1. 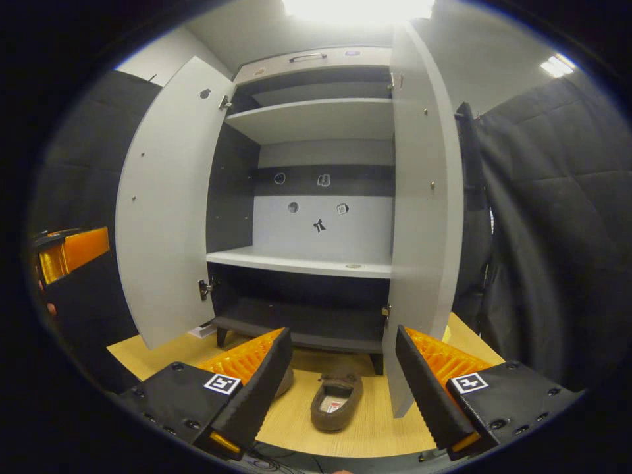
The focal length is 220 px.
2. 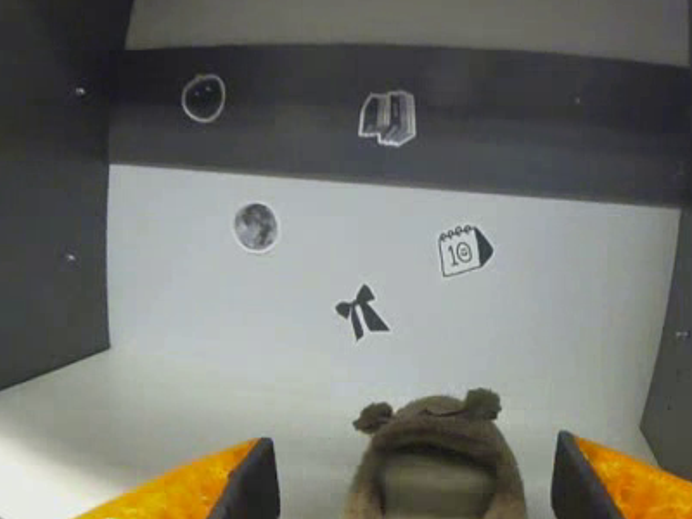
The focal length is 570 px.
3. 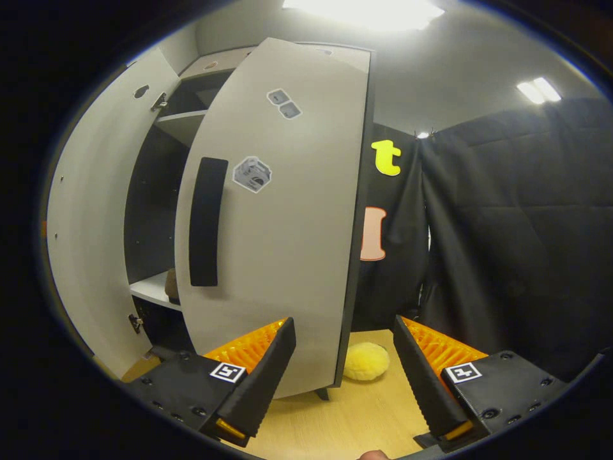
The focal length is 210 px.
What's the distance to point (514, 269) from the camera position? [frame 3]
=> about 45.1 cm
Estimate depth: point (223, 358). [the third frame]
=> about 8.4 cm
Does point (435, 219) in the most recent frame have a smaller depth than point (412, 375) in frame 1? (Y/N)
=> N
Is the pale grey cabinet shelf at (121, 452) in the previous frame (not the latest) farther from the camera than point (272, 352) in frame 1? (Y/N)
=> Y
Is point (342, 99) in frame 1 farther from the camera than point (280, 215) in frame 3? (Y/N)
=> Y
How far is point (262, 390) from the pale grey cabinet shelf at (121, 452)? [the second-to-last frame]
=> about 15.3 cm
